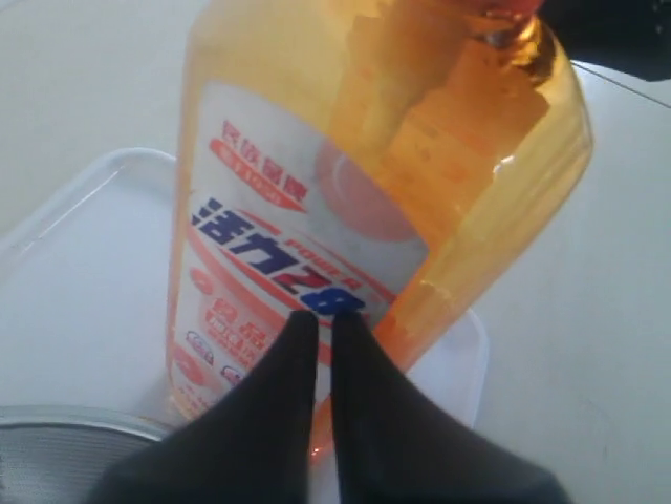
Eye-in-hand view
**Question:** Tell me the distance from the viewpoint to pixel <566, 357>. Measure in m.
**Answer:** The depth is 0.302 metres.

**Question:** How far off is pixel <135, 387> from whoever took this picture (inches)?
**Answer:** Pixel <135, 387> sits about 9.8 inches away.

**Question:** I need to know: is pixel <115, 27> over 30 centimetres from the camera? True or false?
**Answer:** true

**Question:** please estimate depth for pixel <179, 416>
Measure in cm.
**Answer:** Its depth is about 24.2 centimetres.

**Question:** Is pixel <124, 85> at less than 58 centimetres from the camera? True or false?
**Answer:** true

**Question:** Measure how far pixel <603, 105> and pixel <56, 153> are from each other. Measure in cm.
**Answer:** Estimated: 45.4 centimetres.

